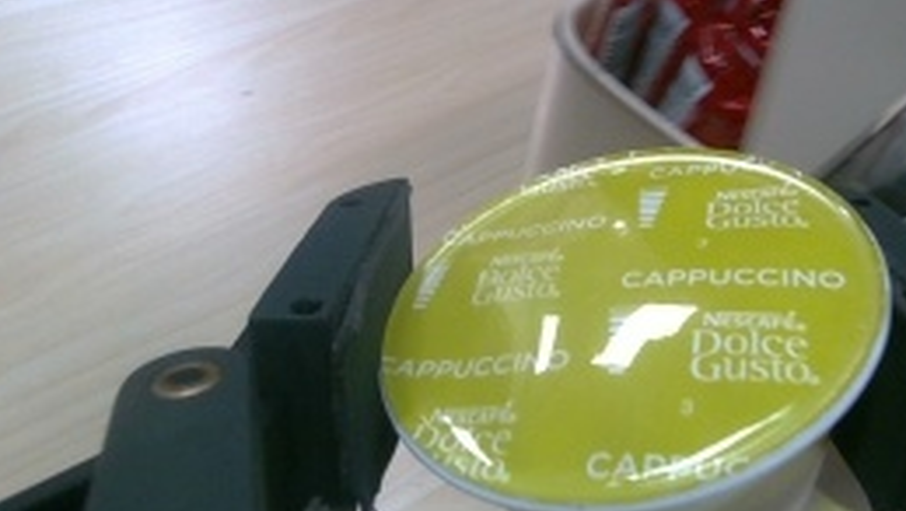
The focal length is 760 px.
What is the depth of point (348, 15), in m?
0.44
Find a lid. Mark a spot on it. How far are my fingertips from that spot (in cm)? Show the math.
Where the fingertips would meet: pixel (589, 240), depth ≈ 11.4 cm
Lid: pixel (634, 334), depth ≈ 7.5 cm
Forward = object depth - fingertip depth = 7.5 - 11.4 = -3.9 cm
Right of the fingertips ≈ 0.1 cm
Down from the fingertips ≈ 0.7 cm
Distance = √(forward² + right² + down²) = √((-3.9)² + 0.1² + 0.7²) = 4.0 cm
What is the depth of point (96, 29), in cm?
38.4
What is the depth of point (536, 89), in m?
0.42
